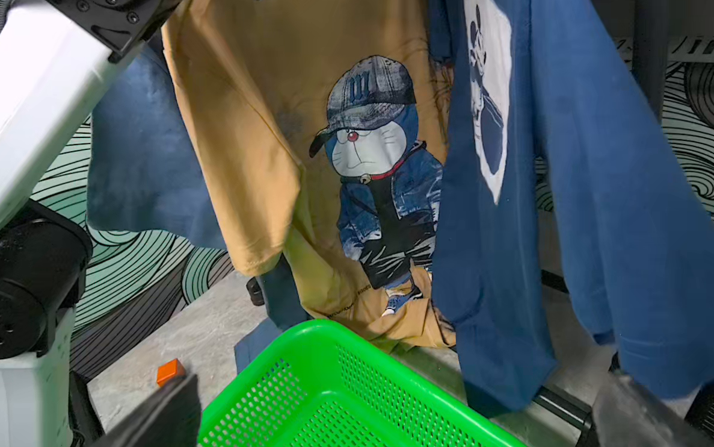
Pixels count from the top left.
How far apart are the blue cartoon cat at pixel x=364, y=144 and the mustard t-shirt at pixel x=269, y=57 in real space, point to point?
6.6 inches.
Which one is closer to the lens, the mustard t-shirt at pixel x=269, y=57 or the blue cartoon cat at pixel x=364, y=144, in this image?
The mustard t-shirt.
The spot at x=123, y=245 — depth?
31.3 inches.
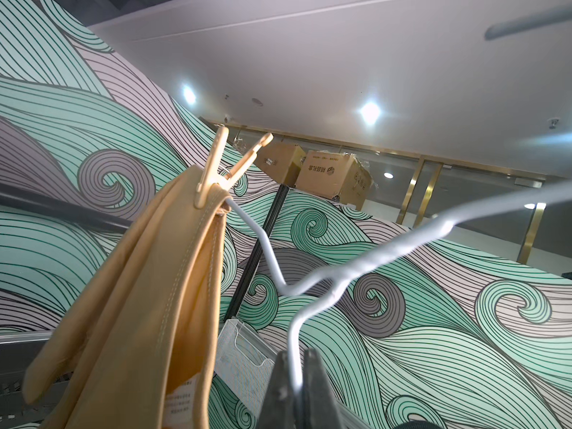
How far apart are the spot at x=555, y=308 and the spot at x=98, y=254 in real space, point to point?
40.8 inches.
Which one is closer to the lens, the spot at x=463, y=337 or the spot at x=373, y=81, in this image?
The spot at x=463, y=337.
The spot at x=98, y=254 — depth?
22.0 inches.
